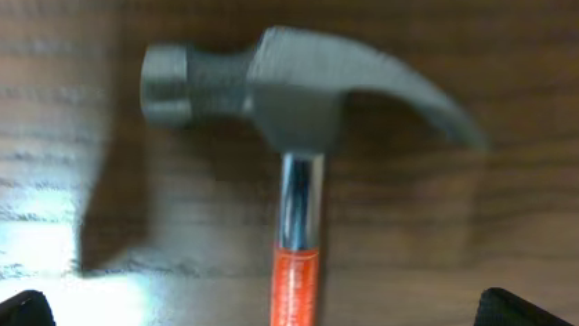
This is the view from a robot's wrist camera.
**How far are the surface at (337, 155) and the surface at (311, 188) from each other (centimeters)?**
1.4 cm.

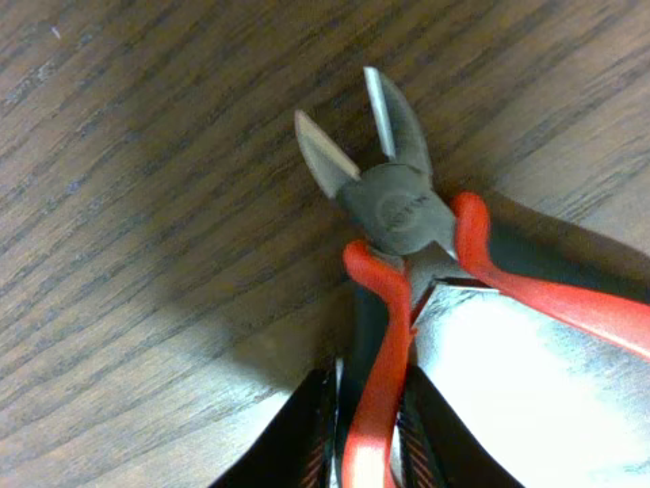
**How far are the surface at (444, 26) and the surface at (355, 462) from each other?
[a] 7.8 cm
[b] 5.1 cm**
[a] 7.8 cm

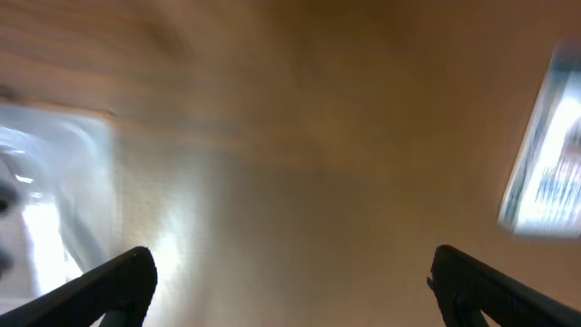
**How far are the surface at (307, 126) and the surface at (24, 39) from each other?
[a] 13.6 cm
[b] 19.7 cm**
[b] 19.7 cm

